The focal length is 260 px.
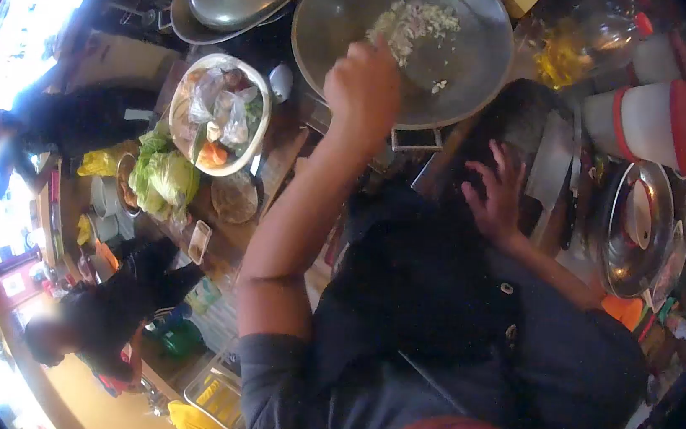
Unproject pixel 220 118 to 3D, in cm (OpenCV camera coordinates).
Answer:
(-30.7, -23.9, 56.2)

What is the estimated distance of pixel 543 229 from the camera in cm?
36.6

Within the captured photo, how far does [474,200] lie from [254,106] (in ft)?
1.87

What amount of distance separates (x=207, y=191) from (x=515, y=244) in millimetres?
837

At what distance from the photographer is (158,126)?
0.66 m

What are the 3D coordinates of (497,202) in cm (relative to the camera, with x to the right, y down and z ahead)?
(24.3, -1.6, 35.4)

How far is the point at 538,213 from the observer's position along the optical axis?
14.42 inches

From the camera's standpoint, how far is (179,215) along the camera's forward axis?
2.124ft

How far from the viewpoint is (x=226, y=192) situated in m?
0.74

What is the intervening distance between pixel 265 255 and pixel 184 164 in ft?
1.74

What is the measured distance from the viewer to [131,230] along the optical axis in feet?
6.17

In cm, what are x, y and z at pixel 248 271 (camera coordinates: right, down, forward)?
(-11.1, 6.9, 28.7)

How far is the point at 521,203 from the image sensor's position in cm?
36.8

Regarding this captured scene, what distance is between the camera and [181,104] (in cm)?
58.6

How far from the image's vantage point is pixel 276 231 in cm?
27.6
